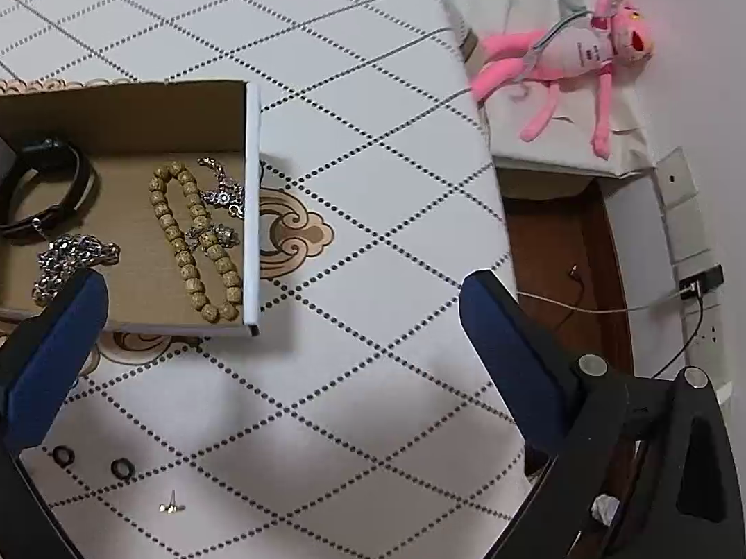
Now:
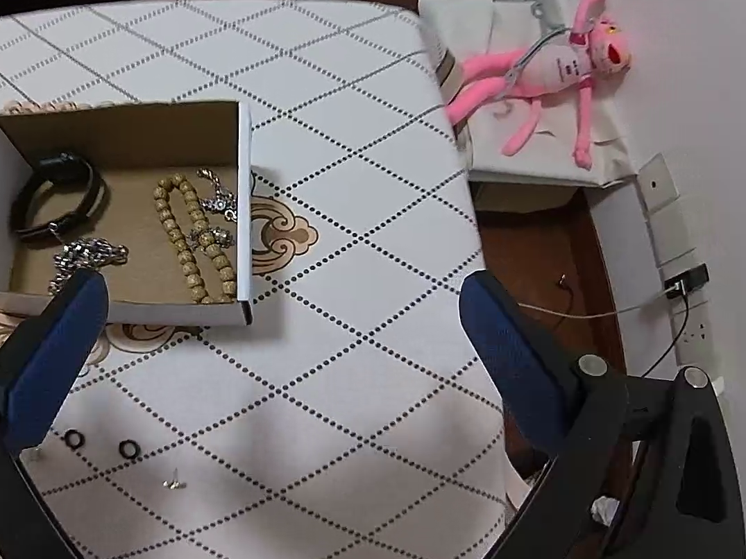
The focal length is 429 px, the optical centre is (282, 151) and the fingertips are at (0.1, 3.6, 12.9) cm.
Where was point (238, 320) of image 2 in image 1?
[242, 331]
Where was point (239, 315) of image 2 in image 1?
[243, 325]
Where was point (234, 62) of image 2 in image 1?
[241, 35]
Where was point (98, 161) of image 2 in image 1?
[88, 148]
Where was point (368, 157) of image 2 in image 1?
[390, 145]
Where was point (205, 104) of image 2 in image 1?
[209, 83]
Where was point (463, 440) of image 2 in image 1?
[482, 460]
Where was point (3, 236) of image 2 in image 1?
out of view
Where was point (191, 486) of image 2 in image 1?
[190, 509]
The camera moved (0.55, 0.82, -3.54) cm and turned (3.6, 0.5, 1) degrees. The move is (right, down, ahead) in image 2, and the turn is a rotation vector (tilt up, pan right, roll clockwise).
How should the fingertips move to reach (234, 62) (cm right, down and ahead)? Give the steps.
Same point in image 1: (241, 35)
Lens distortion: small
Without the rotation = (241, 35) rotated by (-3.6, -0.5, -1) degrees = (236, 64)
Disparity in x = 236 - 234 = 2 px, too small to triangulate
Estimated depth ≈ 36.2 cm
Right of the camera ≈ -4.2 cm
Down from the camera ≈ -7.7 cm
From the fingertips = (right, down, depth) - fingertips = (-4.2, -7.7, 36.2) - (0.1, 3.6, 12.9) = (-4.3, -11.3, 23.3) cm
Is that point where the fingertips would close? no
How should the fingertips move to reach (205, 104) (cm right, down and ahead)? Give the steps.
Same point in image 1: (209, 83)
Lens distortion: small
Without the rotation = (209, 83) rotated by (-3.6, -0.5, -1) degrees = (205, 112)
Disparity in y = 112 - 104 = 8 px, too small to triangulate
Estimated depth ≈ 25.0 cm
Right of the camera = (x - centre x) × depth / focal length = (205 - 282) × 25.0 / 429 = -4.5 cm
Down from the camera = (y - centre y) × depth / focal length = (104 - 151) × 25.0 / 429 = -2.7 cm
From the fingertips = (right, down, depth) - fingertips = (-4.5, -2.7, 25.0) - (0.1, 3.6, 12.9) = (-4.6, -6.3, 12.1) cm
Is that point where the fingertips would close? no
